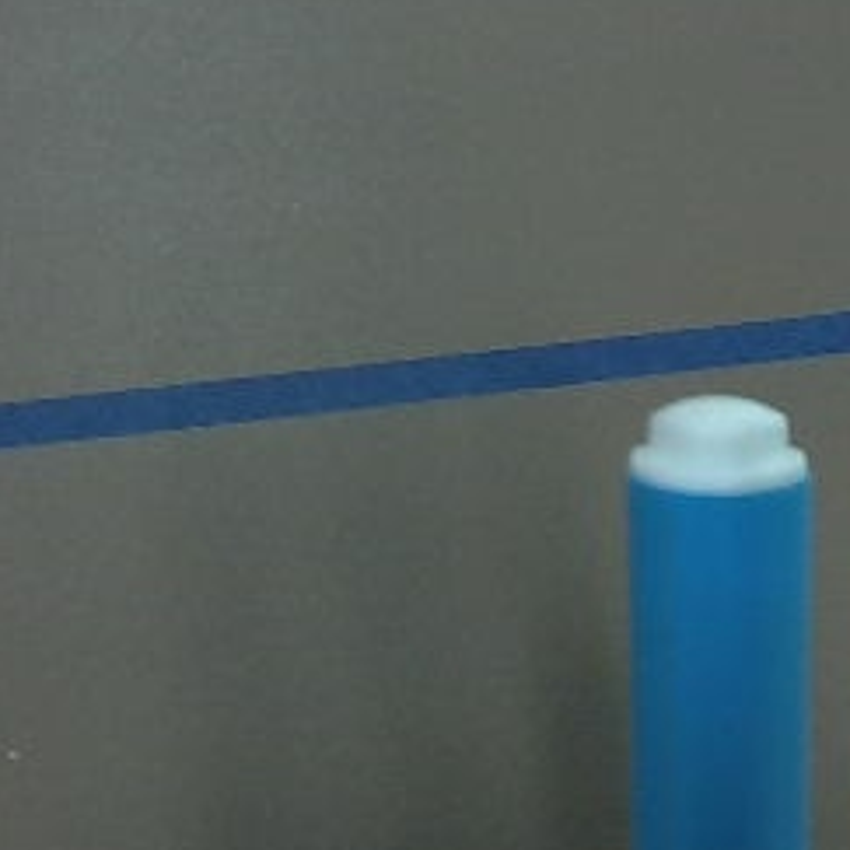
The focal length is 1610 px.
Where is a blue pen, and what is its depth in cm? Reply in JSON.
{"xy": [718, 477], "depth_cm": 17.9}
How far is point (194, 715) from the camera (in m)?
0.29
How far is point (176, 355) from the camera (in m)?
0.33
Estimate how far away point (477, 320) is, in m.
0.34
